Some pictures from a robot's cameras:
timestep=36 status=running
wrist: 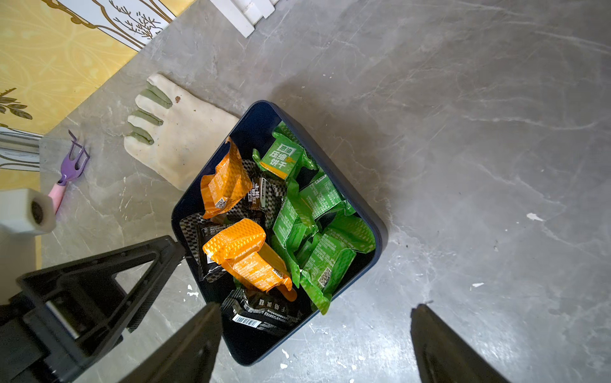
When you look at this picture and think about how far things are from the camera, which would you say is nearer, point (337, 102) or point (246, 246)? point (246, 246)
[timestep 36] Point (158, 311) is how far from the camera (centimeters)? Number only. 34.9
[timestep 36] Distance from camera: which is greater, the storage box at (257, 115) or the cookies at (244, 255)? storage box
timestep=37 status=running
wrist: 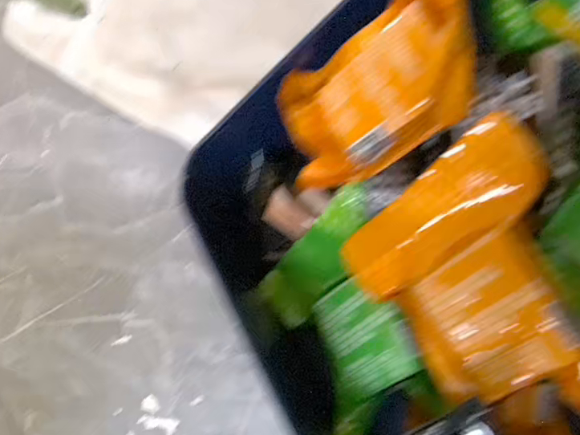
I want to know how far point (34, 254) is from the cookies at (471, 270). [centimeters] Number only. 27.0
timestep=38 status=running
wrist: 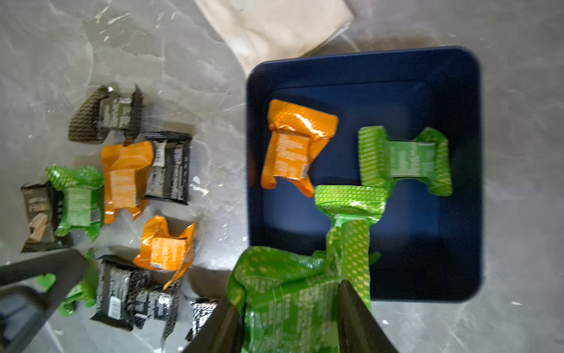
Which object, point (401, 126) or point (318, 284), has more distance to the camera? point (401, 126)
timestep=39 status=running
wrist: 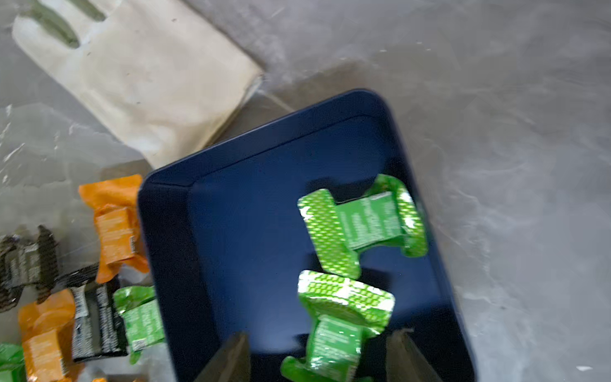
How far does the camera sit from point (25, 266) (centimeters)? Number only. 27.2
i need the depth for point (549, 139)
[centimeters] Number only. 20.6
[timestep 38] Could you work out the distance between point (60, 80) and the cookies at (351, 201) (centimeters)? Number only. 39.1
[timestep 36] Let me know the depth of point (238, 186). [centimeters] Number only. 22.6
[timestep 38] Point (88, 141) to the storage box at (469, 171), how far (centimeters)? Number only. 39.2
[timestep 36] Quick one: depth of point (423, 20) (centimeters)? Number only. 22.1
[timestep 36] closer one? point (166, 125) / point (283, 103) point (283, 103)
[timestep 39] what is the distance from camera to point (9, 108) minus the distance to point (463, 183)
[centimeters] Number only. 9.2
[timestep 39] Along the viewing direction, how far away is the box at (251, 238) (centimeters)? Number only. 24.4
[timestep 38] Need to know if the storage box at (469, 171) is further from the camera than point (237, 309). yes
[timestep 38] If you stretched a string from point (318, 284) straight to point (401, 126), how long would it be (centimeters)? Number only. 19.3
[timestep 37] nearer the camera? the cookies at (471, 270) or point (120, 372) cookies at (471, 270)
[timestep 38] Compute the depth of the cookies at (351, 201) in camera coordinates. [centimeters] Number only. 19.6
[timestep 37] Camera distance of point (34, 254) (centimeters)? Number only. 33.4
